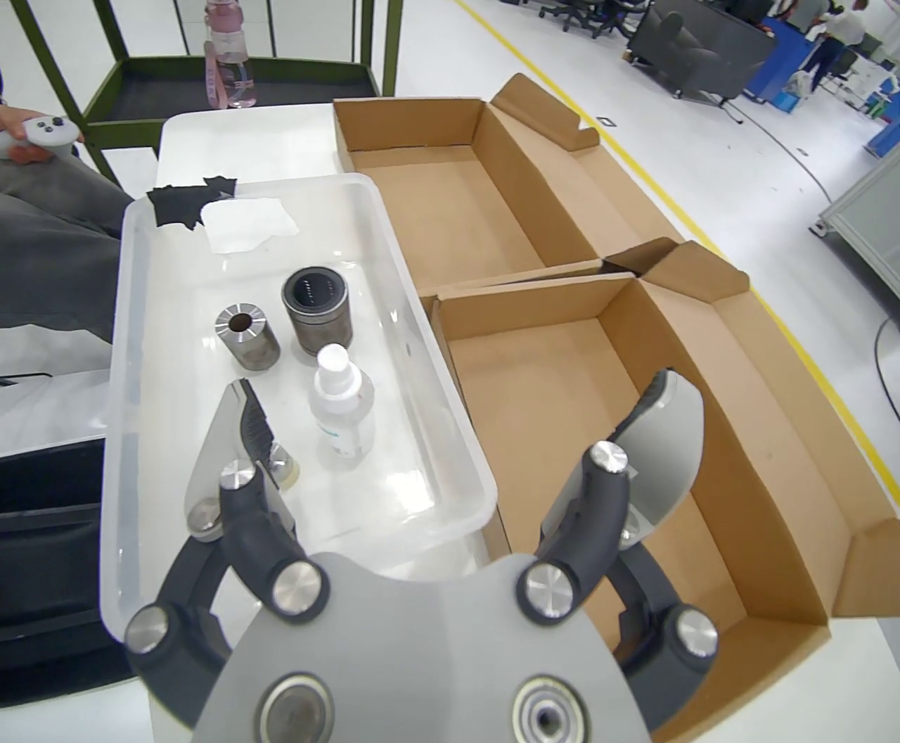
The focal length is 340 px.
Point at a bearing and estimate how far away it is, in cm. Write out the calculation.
Position in the image: (316, 309)
Opposite edges: (289, 317), (349, 302)
Apparent size = sqrt((349 - 289)^2 + (317 - 302)^2) = 62 px
True size ≈ 4.6 cm
Depth = focal length * true size / apparent size = 340 * 4.6 / 62 = 25.2 cm
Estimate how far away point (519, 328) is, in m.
0.354
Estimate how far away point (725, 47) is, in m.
2.118
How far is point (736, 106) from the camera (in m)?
2.726
